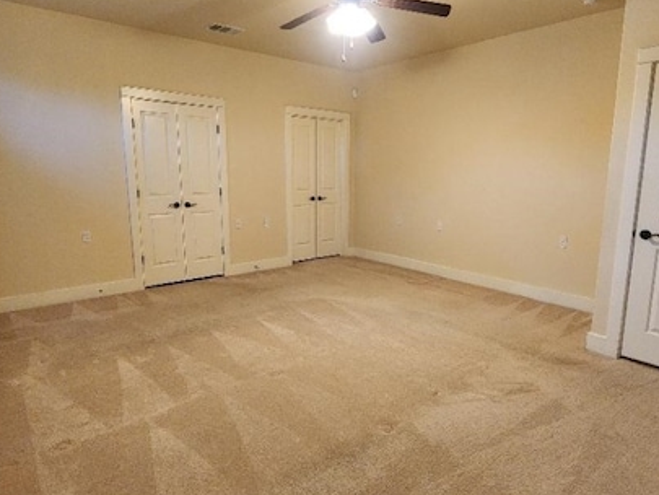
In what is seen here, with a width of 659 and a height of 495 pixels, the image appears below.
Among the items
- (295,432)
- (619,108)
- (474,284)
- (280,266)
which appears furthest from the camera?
(280,266)

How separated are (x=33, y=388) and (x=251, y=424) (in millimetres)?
1460

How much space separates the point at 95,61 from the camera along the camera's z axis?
4.46 metres

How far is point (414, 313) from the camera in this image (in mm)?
4156

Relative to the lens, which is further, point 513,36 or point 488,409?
point 513,36

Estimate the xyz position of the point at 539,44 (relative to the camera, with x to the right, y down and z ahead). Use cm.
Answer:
(211, -203, 429)

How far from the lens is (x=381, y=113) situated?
20.3ft

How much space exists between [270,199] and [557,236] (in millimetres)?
3513

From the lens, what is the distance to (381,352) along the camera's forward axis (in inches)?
129

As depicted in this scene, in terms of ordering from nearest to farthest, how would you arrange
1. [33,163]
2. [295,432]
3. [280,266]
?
[295,432], [33,163], [280,266]

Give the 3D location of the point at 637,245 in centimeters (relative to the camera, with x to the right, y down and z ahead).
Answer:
(216, -2, 298)

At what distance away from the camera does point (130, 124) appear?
4.75 metres

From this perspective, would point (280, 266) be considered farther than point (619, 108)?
Yes

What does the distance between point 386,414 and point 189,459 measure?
103 cm

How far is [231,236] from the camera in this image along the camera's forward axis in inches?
224

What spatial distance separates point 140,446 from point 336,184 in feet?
16.1

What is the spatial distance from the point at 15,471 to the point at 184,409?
766 mm

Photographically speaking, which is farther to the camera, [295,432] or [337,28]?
[337,28]

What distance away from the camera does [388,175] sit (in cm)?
620

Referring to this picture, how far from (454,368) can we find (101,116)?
13.5 feet

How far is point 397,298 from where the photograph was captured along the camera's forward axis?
463cm

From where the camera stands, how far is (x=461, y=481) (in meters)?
1.94

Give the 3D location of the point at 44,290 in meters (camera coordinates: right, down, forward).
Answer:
(-2.73, 0.41, 4.44)
